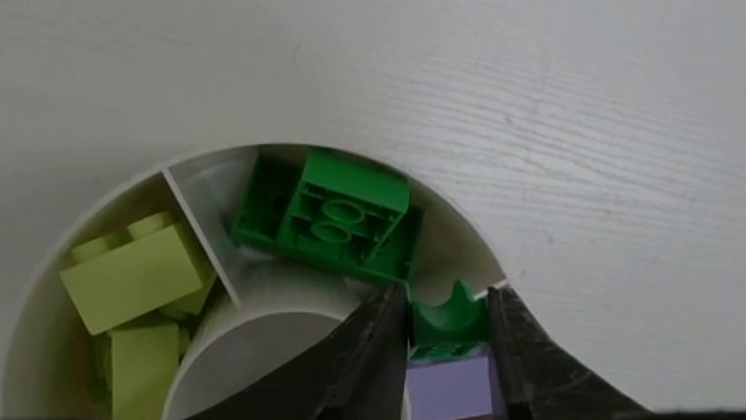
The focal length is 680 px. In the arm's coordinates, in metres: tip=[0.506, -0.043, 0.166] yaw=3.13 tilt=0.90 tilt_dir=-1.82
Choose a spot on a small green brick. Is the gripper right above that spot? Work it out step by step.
Small green brick: pixel (450, 318)
Going straight down, the gripper lands at: (443, 300)
Error right in the image ≈ -0.001 m
Error up in the image ≈ -0.002 m
Image right, in the arm's axes = (cos(yaw), sin(yaw)) = (cos(3.13), sin(3.13)) = (-1.000, 0.012)
Image up, in the arm's axes = (-sin(yaw), cos(yaw)) = (-0.012, -1.000)
Move = error right * image right + error up * image up = -0.001 * (-1.000, 0.012) + (-0.002) * (-0.012, -1.000) = (0.001, 0.002) m
Target = tip + move = (0.506, -0.043) + (0.001, 0.002) = (0.507, -0.041) m
Distance to move = sqrt(0.001^2 + 0.002^2) = 0.002 m
Lined up (within 0.02 m)? 0.002 < 0.02, so yes
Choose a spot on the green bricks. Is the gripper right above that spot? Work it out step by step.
Green bricks: pixel (327, 214)
Going straight down, the gripper lands at: (443, 300)
Error right in the image ≈ -0.020 m
Error up in the image ≈ 0.019 m
Image right, in the arm's axes = (cos(yaw), sin(yaw)) = (cos(3.13), sin(3.13)) = (-1.000, 0.012)
Image up, in the arm's axes = (-sin(yaw), cos(yaw)) = (-0.012, -1.000)
Move = error right * image right + error up * image up = -0.020 * (-1.000, 0.012) + 0.019 * (-0.012, -1.000) = (0.020, -0.019) m
Target = tip + move = (0.506, -0.043) + (0.020, -0.019) = (0.526, -0.062) m
Distance to move = sqrt(0.020^2 + (-0.019)^2) = 0.028 m
Lined up (within 0.02 m)? 0.028 >= 0.02, so no
